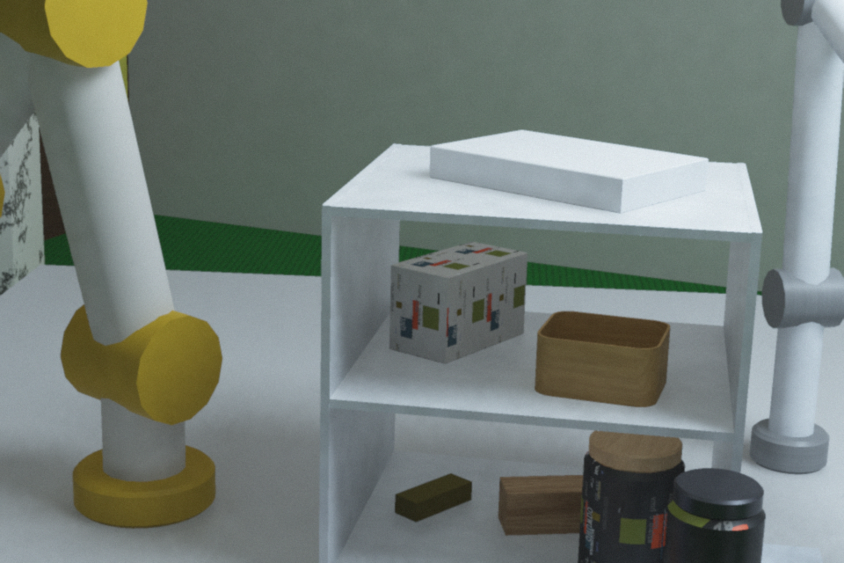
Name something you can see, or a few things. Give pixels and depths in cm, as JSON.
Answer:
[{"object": "tray", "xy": [602, 362], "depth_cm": 114.3}, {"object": "box", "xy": [570, 170], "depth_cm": 112.7}]

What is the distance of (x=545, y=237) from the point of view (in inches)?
185.93

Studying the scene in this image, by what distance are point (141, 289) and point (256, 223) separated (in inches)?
154.23

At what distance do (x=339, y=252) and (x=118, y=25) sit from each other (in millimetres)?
253

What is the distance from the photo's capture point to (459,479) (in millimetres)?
1344

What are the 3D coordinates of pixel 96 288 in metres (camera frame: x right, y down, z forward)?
(-0.280, 0.006, 1.240)

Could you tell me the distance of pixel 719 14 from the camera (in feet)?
14.235

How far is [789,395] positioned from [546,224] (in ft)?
1.579

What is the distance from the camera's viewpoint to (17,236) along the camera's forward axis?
2.287 meters

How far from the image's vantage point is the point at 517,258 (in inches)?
50.98

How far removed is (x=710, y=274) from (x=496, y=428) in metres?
3.103

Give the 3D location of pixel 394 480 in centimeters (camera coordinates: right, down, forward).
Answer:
(-2.7, 19.1, 138.5)

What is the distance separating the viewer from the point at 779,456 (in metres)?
1.443

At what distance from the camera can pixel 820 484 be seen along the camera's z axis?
142.5 cm

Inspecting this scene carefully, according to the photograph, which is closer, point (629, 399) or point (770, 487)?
point (629, 399)

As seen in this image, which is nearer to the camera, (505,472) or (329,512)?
(329,512)

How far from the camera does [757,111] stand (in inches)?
171.70

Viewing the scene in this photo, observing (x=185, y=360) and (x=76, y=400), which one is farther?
(x=76, y=400)
